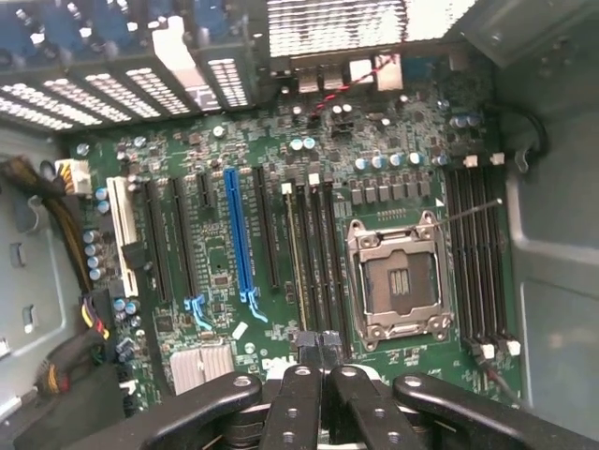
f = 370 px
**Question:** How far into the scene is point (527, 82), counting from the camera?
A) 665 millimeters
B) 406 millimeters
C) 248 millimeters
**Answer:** C

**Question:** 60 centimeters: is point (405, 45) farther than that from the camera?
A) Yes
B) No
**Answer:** B

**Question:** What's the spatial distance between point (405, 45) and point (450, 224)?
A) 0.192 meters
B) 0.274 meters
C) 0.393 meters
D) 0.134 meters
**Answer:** D

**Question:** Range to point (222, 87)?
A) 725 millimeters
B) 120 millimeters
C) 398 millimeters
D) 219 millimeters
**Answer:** D

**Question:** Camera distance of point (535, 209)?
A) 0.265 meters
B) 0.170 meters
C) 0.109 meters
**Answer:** A

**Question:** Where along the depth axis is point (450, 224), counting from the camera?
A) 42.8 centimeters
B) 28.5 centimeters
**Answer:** B

